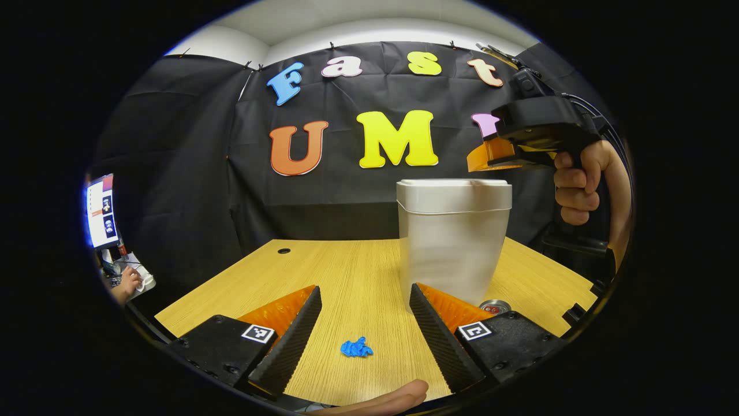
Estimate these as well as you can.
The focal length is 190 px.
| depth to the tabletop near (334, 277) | 448 mm |
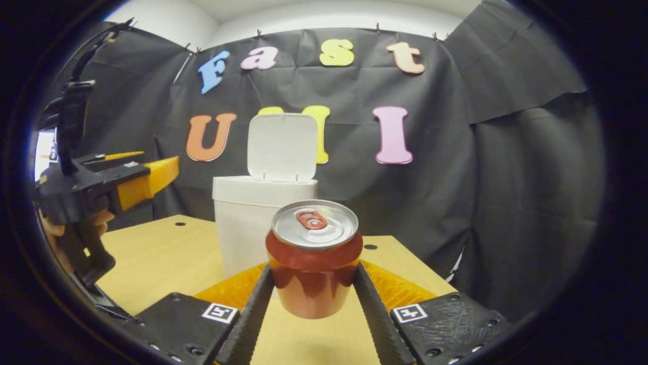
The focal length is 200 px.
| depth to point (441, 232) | 782 mm |
